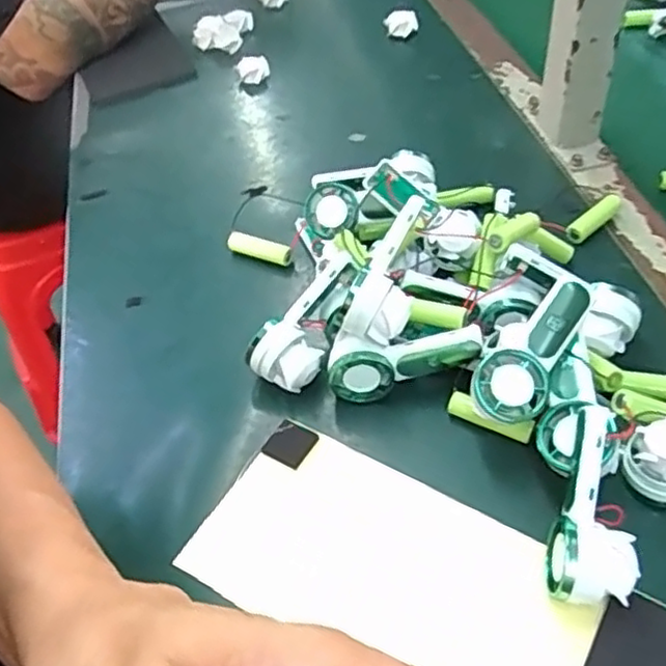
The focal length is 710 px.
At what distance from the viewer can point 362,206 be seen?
0.53m

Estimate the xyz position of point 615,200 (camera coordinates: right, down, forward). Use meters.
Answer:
(0.223, -0.104, 0.564)

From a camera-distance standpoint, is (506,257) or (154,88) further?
(154,88)

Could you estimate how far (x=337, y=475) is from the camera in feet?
1.41

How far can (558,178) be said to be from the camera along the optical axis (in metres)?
0.59

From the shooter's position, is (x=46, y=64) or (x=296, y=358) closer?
(x=296, y=358)

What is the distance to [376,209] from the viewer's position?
528mm

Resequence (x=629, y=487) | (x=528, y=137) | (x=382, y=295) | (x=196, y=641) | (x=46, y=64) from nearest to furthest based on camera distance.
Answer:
(x=196, y=641) → (x=629, y=487) → (x=382, y=295) → (x=528, y=137) → (x=46, y=64)

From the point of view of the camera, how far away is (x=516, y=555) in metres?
0.38

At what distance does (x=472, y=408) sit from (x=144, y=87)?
1.916 feet

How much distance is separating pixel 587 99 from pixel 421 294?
0.896ft

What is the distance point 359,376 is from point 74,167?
0.40 meters

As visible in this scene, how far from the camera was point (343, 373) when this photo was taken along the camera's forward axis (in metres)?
0.45

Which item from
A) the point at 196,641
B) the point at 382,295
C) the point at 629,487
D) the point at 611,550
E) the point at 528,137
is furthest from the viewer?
the point at 528,137

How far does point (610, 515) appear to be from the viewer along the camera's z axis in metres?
0.36

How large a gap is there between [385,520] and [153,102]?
0.57m

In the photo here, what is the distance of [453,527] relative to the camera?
400 mm

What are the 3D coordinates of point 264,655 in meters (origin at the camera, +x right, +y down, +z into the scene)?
(-0.018, 0.083, 0.185)

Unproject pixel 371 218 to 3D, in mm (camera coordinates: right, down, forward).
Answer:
(29, -85, 532)

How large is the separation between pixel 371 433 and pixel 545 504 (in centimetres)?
11.3

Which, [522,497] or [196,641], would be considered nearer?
[196,641]

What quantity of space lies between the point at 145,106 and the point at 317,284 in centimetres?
42.5

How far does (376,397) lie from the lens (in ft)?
1.51
